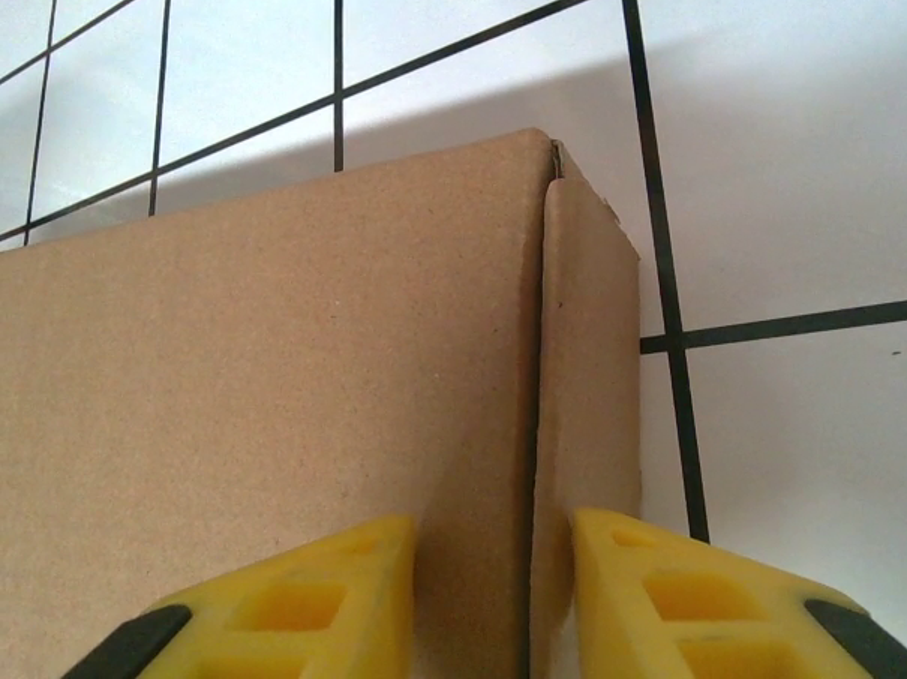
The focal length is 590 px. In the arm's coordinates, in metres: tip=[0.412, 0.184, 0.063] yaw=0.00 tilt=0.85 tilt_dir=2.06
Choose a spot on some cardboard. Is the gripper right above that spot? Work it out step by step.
Cardboard: at (242, 379)
Going straight down, the gripper lands at: (492, 544)
Offset right in the image ≈ -0.055 m
Offset up in the image ≈ 0.031 m
Image right, in the arm's axes = (cos(yaw), sin(yaw)) = (cos(0.00), sin(0.00)) = (1.000, 0.000)
Image up, in the arm's axes = (-sin(yaw), cos(yaw)) = (0.000, 1.000)
Move = offset right × image right + offset up × image up = -0.055 × (1.000, 0.000) + 0.031 × (0.000, 1.000) = (-0.055, 0.031) m
Target = tip + move = (0.412, 0.184) + (-0.055, 0.031) = (0.357, 0.215) m
Length of the move = √((-0.055)² + 0.031²) = 0.063 m
Lined up (within 0.02 m)? 0.063 ≥ 0.02, so no
